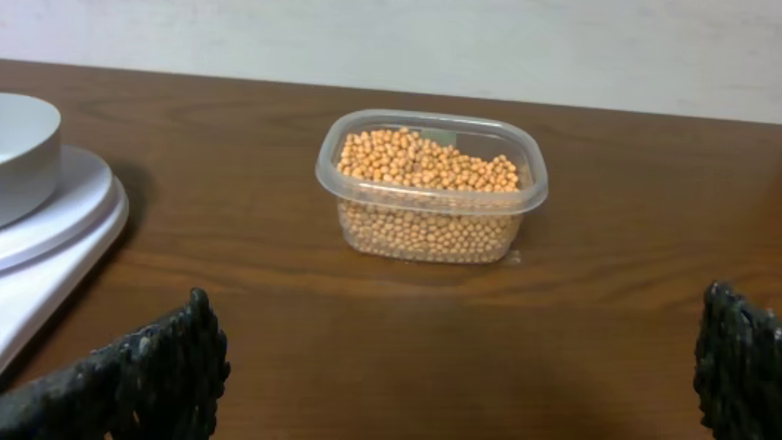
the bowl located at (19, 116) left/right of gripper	Left.
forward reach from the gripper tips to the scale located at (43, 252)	16.4 cm.
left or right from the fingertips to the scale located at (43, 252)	Left.
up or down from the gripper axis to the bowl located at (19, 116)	Down.
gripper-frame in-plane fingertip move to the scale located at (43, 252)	24.4 cm to the left, then 9.0 cm down.
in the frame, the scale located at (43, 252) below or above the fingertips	Above.
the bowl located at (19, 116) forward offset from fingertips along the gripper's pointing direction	23.5 cm.
